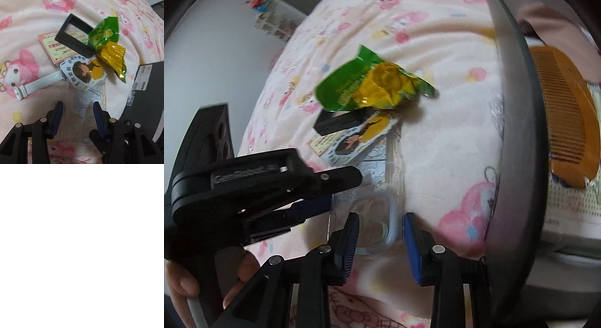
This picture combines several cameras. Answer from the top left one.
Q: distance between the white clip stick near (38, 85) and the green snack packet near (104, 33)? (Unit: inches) Best guess: 5.5 in.
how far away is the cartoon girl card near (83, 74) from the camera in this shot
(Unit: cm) Around 13.7 cm.
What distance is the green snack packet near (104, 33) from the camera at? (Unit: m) The depth is 0.135 m.
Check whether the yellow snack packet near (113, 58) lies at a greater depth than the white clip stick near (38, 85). yep
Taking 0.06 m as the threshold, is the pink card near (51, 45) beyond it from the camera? yep
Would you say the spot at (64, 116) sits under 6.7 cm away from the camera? nope
